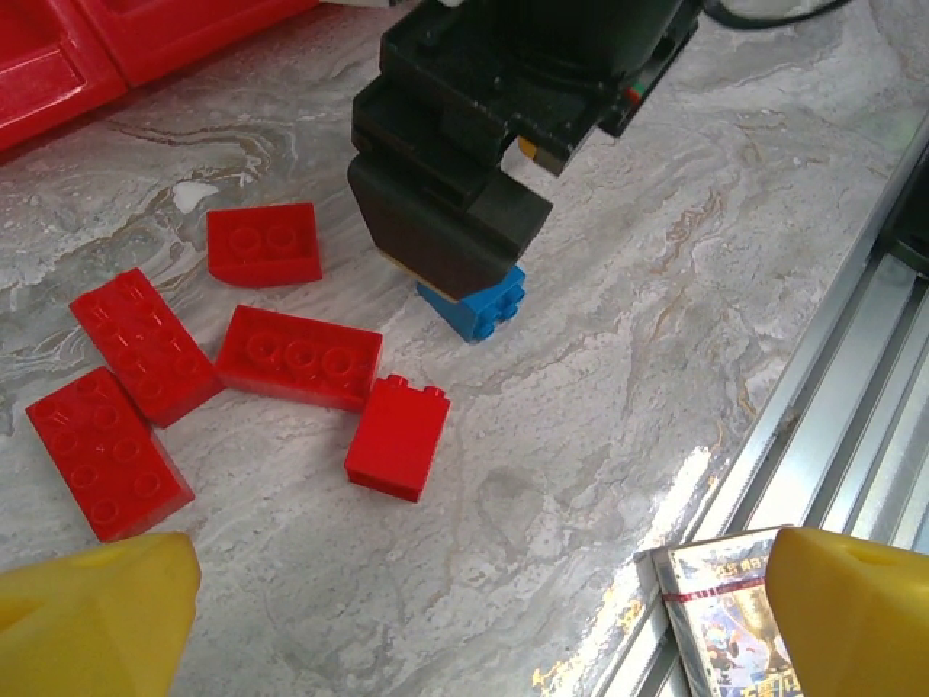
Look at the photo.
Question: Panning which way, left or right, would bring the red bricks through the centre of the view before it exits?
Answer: left

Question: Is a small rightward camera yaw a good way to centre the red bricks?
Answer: no

